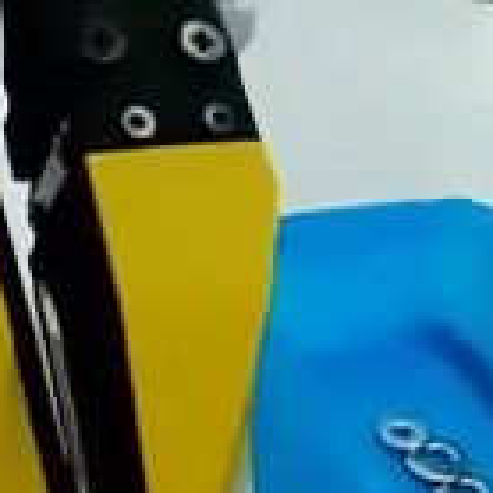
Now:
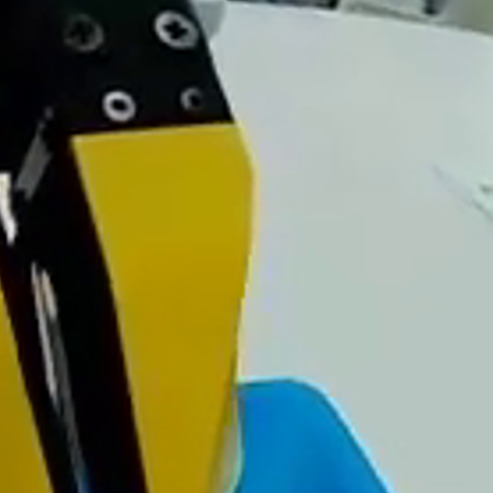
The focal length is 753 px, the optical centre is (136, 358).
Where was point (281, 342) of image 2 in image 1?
hidden
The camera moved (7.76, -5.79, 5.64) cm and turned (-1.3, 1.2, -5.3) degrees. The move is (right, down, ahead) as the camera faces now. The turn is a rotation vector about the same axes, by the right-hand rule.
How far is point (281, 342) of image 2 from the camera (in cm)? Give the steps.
Same point in image 1: hidden, so can't triangulate
Estimated depth ~ 29.4 cm
